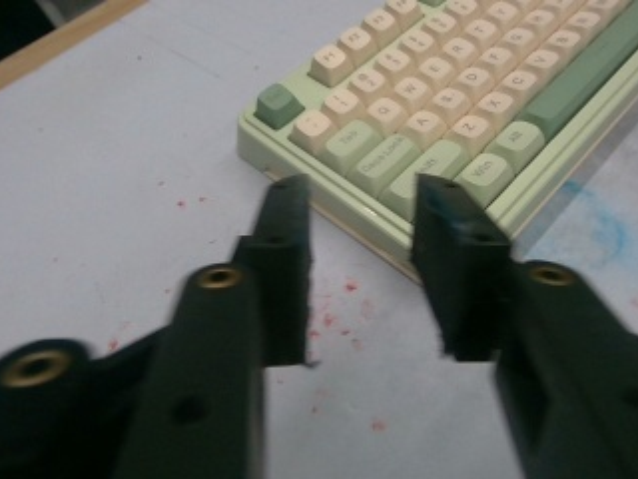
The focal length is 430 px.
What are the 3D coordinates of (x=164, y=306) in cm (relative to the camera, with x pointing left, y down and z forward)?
(7.1, 3.1, 20.4)

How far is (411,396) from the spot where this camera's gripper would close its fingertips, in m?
0.085

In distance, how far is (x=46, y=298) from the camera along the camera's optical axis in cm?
22.1

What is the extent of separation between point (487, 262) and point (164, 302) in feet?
0.537

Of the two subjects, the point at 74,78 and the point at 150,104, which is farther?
the point at 74,78

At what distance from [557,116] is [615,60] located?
1.94 inches

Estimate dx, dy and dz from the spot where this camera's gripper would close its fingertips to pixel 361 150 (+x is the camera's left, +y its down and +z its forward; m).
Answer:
(-0.009, -0.035, 0.086)

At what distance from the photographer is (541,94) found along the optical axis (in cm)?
19.1

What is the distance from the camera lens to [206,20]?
349mm

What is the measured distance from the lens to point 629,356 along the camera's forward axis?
0.058 metres

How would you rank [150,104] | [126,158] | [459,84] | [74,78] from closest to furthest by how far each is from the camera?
1. [459,84]
2. [126,158]
3. [150,104]
4. [74,78]

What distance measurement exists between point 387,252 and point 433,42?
116mm

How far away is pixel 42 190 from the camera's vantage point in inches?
10.60

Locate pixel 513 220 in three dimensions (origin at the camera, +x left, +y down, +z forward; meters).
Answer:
(-0.078, -0.008, 0.170)

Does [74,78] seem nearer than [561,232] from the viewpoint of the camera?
No

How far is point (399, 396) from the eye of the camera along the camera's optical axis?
160 mm

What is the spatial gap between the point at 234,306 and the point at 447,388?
0.374ft

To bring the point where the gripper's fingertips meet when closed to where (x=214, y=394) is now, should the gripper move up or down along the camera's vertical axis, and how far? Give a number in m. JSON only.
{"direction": "down", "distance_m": 0.024}

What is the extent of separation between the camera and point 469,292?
83 millimetres

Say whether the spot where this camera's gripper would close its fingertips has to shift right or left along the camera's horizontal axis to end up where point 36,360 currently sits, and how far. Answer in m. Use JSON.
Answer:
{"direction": "left", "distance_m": 0.051}

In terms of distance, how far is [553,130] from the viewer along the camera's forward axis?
185 mm

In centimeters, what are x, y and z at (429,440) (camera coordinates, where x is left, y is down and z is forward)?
(-3.9, 7.0, 14.9)

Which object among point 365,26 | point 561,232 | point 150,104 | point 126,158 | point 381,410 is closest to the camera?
point 381,410

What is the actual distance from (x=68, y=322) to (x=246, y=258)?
16.8 centimetres

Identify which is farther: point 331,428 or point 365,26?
point 365,26

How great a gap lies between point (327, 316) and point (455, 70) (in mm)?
136

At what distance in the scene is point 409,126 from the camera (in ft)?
0.634
